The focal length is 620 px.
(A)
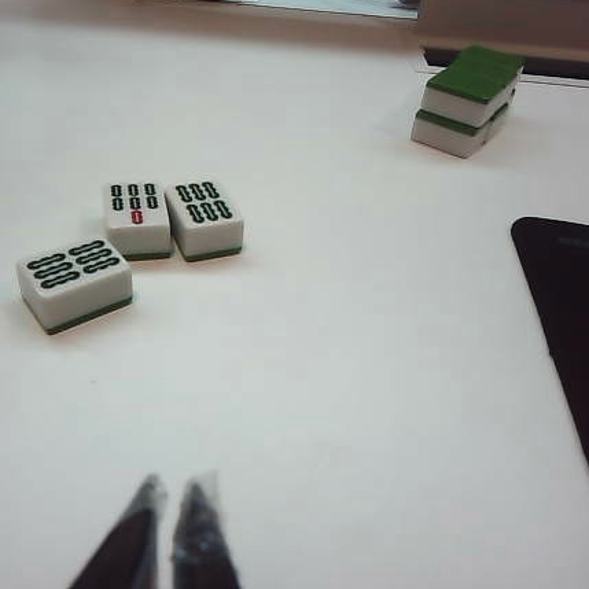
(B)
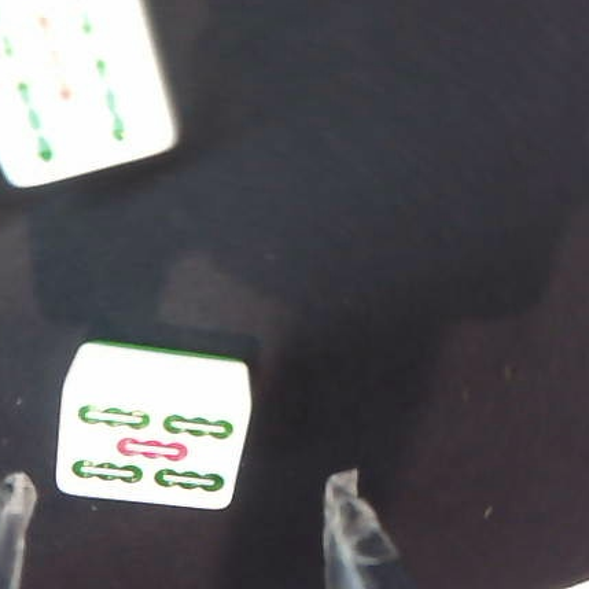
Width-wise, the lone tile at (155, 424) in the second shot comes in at 4cm.
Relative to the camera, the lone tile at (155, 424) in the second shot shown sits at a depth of 15cm.
